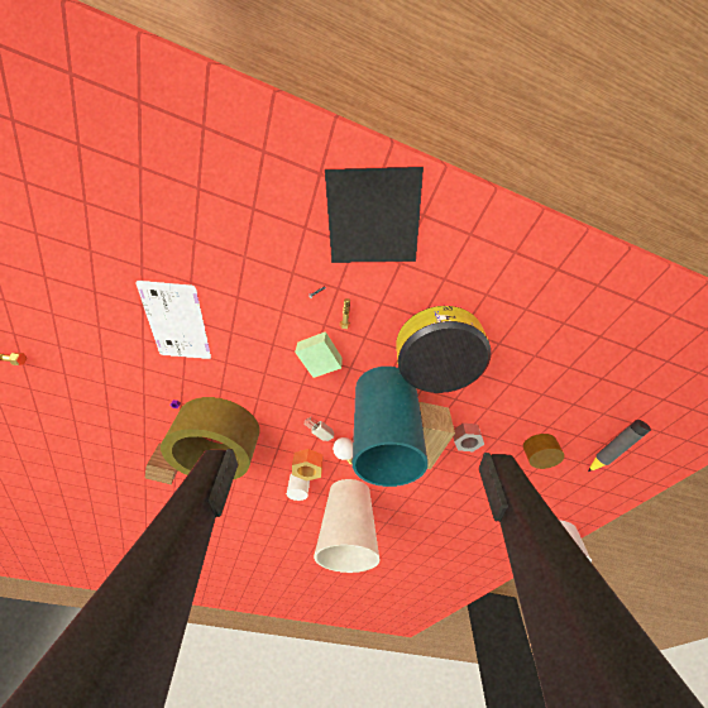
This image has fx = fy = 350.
Hey, which is nearer the camera, the surface at (111,195) or the card @ (175,319)? Answer: the surface at (111,195)
Could you tell me how far apart the card @ (175,319) and the block @ (319,354) really are? Measure in inches. Answer: about 5.7 in
Tell me the distance from the viewpoint to the tile @ (373,213). Measure in inches. Answer: about 10.8 in
How far away from the viewer does the bolt @ (345,315) sit? Measure in inches. Answer: about 12.8 in
how far away is the plug @ (319,429) from the camera in this shot
Measure in inches. Answer: about 16.6 in
Let me know the depth of the block @ (319,354). Measure in inches. Answer: about 13.6 in
dist the bolt @ (345,315) to the tile @ (373,213)? Measure in inches. Answer: about 3.7 in
